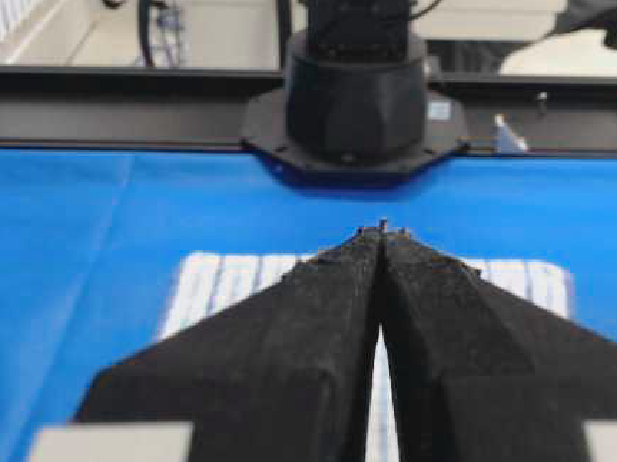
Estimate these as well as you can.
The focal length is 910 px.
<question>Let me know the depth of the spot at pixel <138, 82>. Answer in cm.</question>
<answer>roughly 96.6 centimeters</answer>
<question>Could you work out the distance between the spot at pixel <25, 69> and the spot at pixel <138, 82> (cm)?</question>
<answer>roughly 12.3 centimeters</answer>
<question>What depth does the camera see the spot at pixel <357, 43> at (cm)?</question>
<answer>roughly 76.2 centimeters</answer>
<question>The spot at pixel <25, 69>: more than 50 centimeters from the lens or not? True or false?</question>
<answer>true</answer>
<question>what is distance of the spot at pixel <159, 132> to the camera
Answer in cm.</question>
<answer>roughly 88.7 centimeters</answer>
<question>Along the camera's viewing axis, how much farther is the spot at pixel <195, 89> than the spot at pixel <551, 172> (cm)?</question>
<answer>roughly 16.0 centimeters</answer>
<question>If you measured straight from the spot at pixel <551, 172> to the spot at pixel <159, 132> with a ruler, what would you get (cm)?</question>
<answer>roughly 37.3 centimeters</answer>
